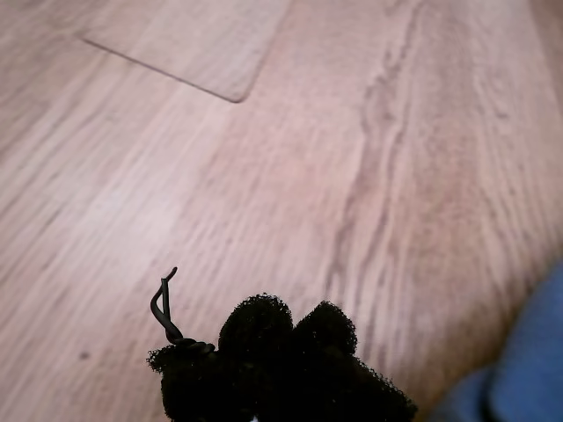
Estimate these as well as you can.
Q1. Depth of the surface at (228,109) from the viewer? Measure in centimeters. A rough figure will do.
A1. I'd say 14 centimeters.

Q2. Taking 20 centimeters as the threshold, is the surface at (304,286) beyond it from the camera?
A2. No

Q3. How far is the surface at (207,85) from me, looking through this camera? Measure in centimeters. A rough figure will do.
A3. Roughly 15 centimeters.

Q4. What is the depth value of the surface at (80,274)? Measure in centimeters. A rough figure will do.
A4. 10 centimeters or so.

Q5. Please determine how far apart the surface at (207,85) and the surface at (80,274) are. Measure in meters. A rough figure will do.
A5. ~0.10 meters

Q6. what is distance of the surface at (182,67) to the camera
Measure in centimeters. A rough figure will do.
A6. Depth: 15 centimeters.

